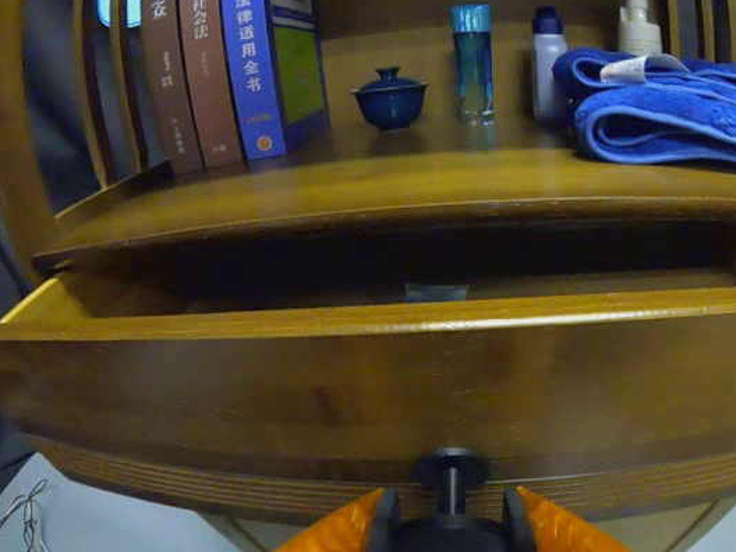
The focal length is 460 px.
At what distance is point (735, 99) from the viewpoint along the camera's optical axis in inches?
7.25

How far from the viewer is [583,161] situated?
0.788 feet

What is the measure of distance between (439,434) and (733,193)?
19.5 cm

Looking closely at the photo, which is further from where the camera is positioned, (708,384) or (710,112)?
(710,112)

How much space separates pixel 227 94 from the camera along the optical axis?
358mm

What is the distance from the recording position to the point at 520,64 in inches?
17.76

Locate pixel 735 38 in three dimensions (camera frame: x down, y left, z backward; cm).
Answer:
(-25.8, -30.0, -24.7)

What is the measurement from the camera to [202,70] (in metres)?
0.35

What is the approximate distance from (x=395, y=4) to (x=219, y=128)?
0.865 ft

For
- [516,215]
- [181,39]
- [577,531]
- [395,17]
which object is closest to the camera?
[577,531]

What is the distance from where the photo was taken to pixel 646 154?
0.728ft

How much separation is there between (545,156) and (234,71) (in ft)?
0.89

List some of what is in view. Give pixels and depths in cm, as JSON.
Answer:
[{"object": "lidded teacup", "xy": [391, 98], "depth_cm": 38.2}, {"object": "wooden cabinet", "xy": [443, 378], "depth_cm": 12.2}]

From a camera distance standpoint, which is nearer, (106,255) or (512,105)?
(106,255)

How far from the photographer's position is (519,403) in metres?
0.12

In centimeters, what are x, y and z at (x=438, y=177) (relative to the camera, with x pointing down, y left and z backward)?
(-6.0, -3.5, -23.5)

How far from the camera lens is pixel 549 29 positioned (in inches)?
13.65

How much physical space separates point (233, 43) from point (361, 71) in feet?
0.64
